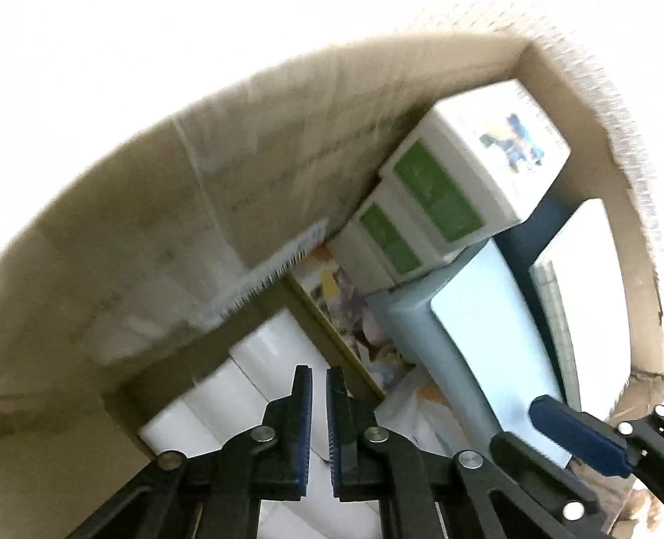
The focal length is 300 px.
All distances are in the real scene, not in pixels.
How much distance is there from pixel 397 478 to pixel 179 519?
52 millimetres

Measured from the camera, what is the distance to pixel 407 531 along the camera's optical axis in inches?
1.56

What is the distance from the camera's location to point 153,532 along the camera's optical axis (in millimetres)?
35

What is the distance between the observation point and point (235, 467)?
2.28 inches

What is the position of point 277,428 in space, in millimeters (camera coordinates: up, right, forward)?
(-45, -15, 78)

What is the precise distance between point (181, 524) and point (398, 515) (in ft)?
0.160

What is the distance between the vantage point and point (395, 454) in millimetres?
65

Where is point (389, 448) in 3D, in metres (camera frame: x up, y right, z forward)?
(-0.046, 0.015, 0.068)

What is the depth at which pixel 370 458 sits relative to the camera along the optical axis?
68 mm

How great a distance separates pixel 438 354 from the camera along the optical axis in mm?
136

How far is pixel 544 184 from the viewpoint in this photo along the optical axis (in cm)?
11.4

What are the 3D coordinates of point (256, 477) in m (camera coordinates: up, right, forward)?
(-0.049, -0.018, 0.059)

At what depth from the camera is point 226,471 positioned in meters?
0.056

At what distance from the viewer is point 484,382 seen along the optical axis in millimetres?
131
